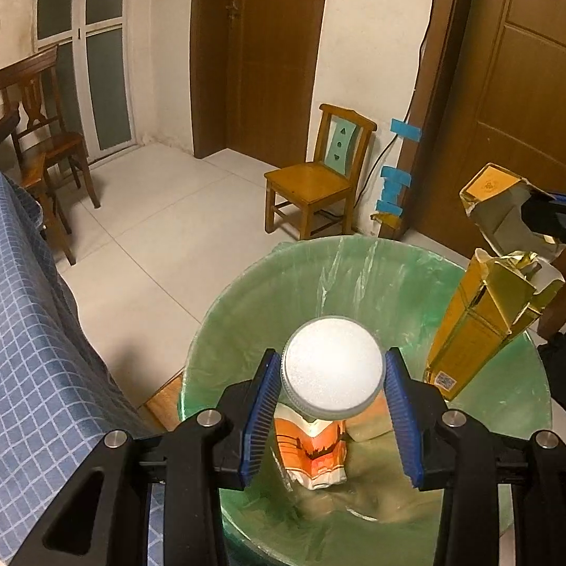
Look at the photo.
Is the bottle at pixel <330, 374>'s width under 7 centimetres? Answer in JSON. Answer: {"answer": true}
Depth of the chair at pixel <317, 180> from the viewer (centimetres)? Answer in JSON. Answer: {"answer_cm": 117.6}
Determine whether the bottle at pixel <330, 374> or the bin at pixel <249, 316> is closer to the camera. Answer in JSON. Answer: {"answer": "bottle"}
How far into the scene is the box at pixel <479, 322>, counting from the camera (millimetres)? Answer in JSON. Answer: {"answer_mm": 118}
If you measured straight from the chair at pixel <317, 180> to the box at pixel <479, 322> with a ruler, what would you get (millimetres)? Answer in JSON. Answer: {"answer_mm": 1129}
